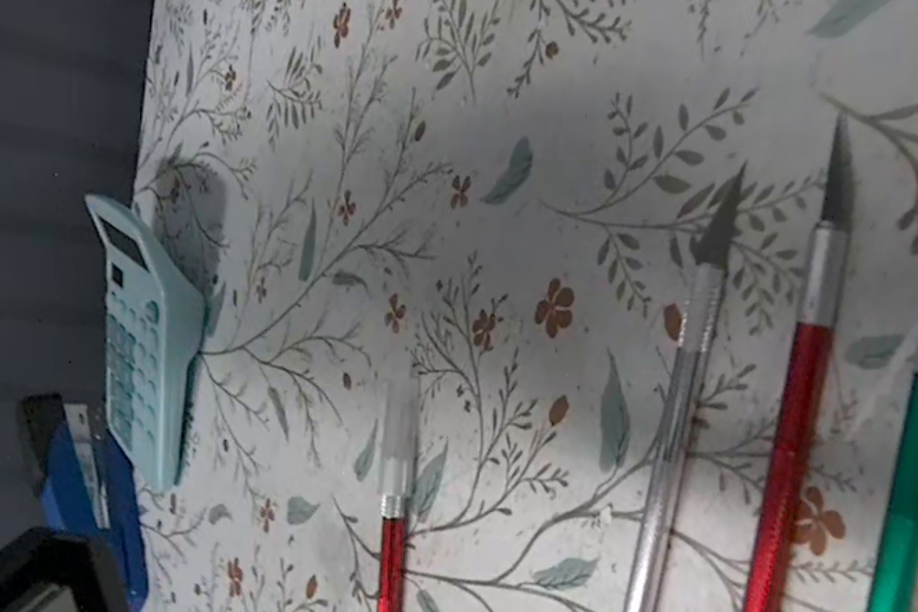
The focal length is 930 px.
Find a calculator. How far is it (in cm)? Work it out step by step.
Location: (154, 312)
Edge pixels: (142, 222), (166, 490)
Apparent span = √((166 − 142)² + (490 − 222)²) = 269 px
Real span ≈ 13.8 cm
Depth = focal length × real span ÷ apparent span = 930 × 13.8 ÷ 269 = 47.7 cm
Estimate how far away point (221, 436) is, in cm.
48.4
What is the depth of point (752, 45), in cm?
22.9
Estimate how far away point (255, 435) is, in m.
0.448
